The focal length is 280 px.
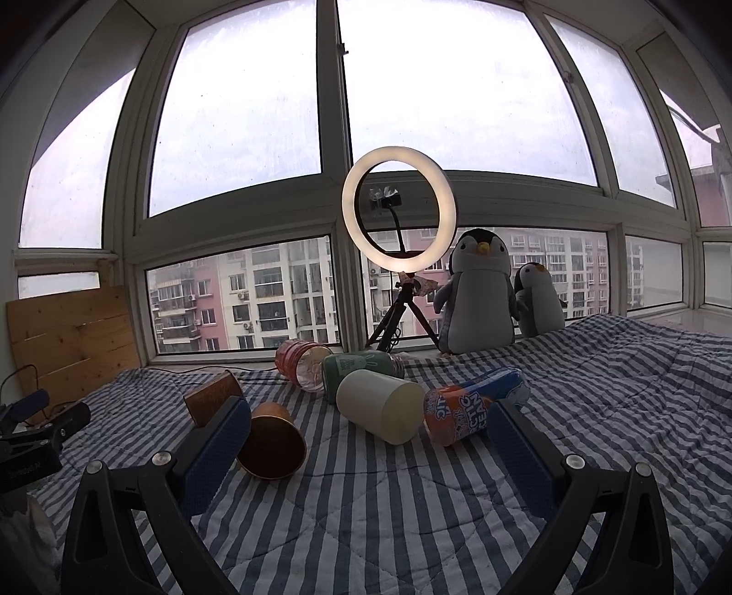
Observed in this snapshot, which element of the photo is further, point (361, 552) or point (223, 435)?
point (361, 552)

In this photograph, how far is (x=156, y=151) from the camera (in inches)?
24.64

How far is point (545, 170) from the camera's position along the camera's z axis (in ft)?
2.208

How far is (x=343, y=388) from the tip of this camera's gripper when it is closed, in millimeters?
228

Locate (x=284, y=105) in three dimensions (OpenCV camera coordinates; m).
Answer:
(-0.235, -0.609, 0.614)

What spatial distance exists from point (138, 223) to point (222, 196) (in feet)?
1.138

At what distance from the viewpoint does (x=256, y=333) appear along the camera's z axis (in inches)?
30.28

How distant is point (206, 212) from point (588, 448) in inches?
35.58

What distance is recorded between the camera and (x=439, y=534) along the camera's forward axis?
6.48 inches

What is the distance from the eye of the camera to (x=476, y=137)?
0.662 metres

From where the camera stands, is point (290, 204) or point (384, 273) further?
point (384, 273)

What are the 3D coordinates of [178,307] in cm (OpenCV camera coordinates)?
(-59.7, -3.2, 75.2)

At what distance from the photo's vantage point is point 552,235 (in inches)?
27.67

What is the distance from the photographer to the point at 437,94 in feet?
2.088

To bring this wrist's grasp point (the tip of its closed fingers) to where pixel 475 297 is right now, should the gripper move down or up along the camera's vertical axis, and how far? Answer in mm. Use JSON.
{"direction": "up", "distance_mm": 81}

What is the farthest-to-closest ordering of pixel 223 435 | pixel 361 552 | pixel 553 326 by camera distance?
pixel 553 326 → pixel 361 552 → pixel 223 435

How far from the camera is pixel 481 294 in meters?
0.594

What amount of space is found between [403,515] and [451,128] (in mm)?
876

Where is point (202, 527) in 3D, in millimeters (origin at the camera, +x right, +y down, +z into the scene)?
(-143, 184, 163)

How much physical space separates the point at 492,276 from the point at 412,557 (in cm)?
57.5

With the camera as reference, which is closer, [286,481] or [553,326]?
[286,481]

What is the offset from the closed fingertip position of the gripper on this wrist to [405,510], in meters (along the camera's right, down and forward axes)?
(0.031, 0.125, 0.068)

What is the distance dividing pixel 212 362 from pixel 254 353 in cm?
13.5

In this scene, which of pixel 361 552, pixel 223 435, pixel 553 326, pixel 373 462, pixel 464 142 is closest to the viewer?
pixel 223 435

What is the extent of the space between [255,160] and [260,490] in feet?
2.480

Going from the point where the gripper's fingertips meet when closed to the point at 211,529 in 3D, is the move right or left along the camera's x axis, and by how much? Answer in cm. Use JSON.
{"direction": "left", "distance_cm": 13.5}

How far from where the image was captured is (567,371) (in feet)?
1.328
